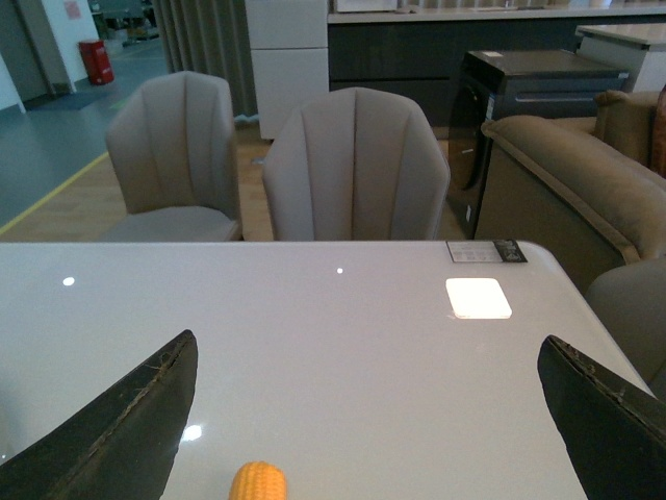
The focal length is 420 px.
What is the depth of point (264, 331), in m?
0.621
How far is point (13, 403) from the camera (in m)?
0.505
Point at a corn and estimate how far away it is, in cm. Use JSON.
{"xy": [260, 479], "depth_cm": 34.1}
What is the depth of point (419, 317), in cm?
64.6
